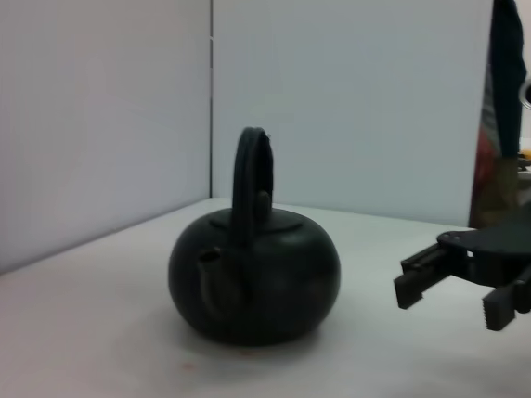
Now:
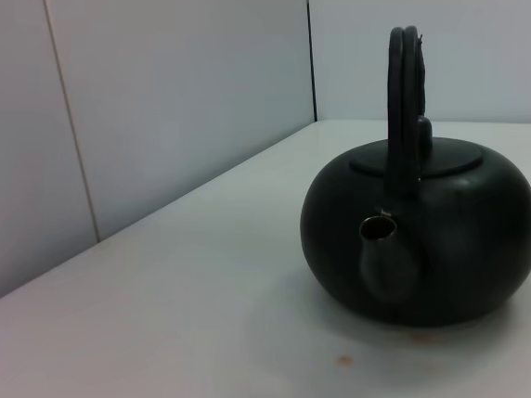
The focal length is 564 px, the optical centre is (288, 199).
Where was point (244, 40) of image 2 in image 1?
[151, 122]
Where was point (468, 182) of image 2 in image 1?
[287, 238]
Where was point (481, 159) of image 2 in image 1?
[301, 224]
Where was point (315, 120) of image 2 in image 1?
[209, 196]
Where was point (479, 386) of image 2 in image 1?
[279, 383]
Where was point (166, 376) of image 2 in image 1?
[42, 373]
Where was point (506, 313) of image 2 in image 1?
[314, 340]
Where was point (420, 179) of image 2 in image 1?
[253, 233]
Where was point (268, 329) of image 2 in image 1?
[132, 346]
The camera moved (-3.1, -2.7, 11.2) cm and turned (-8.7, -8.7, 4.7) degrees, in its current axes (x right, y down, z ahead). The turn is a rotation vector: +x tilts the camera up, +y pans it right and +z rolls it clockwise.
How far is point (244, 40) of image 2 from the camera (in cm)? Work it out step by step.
In image 1: (151, 122)
Lens distortion: small
Without the rotation = (151, 122) rotated by (8.7, 8.7, -4.7) degrees = (227, 44)
Shift in x = 227 - 244 = -17 px
Pixels from centre = 227 - 288 = -61 px
Depth = (focal length * move right - pixels from centre * move ahead) / shift = (564 * (-3.1) - (-61) * 11.2) / (-17) = (-1748.4 - (-683.2)) / (-17) = -1065.2 / (-17) = 62.7 cm
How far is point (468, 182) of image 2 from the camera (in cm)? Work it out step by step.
In image 1: (287, 238)
Lens distortion: small
Without the rotation = (287, 238) rotated by (8.7, 8.7, -4.7) degrees = (373, 148)
Shift in x = 373 - 468 = -95 px
Pixels from centre = 373 - 288 = 85 px
Depth = (focal length * move right - pixels from centre * move ahead) / shift = (564 * (-3.1) - 85 * 11.2) / (-95) = (-1748.4 - 952) / (-95) = -2700.4 / (-95) = 28.4 cm
